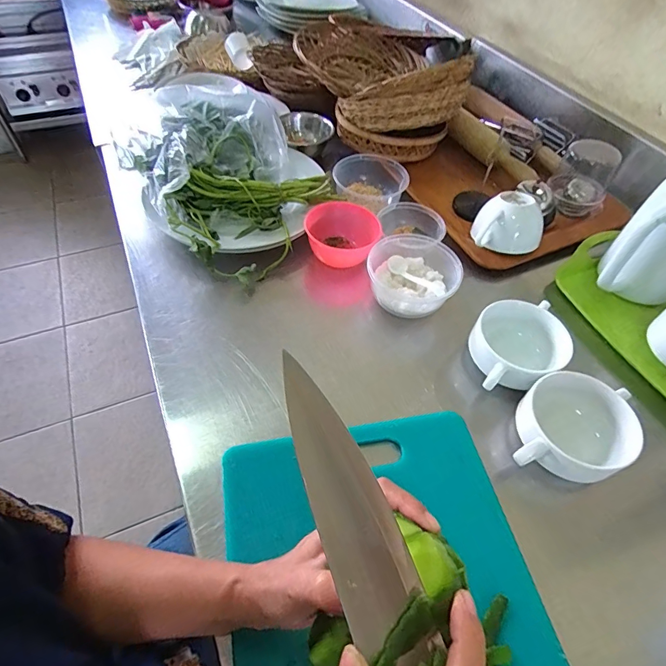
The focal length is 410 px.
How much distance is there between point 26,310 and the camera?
1.572 meters

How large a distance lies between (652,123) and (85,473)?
4.938ft

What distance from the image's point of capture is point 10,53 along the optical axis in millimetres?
1732

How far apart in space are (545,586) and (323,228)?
0.528 m

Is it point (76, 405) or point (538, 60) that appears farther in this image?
point (76, 405)

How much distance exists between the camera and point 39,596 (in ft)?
0.850

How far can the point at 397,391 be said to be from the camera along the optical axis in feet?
1.835

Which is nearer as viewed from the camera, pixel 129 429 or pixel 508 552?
pixel 508 552

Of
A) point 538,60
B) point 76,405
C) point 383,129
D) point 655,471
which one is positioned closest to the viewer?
point 655,471

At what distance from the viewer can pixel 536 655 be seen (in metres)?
0.321

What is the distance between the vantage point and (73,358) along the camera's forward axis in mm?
1456

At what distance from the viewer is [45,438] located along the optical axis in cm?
127.8

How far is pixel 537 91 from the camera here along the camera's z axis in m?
0.801

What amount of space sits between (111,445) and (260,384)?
1000 millimetres

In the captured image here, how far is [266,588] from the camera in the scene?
0.274 metres

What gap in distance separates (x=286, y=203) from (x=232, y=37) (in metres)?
0.633

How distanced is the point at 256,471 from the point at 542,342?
1.146 ft

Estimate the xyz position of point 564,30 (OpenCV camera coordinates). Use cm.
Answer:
(41.6, -54.4, 75.1)

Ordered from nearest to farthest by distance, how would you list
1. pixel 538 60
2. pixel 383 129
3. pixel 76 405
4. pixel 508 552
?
pixel 508 552 → pixel 383 129 → pixel 538 60 → pixel 76 405

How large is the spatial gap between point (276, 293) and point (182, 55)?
2.299 ft

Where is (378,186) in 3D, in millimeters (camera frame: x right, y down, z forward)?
(76, -244, 688)

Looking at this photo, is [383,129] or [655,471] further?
[383,129]

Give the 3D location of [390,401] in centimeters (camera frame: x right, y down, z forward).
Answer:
(7.7, 9.2, 55.7)
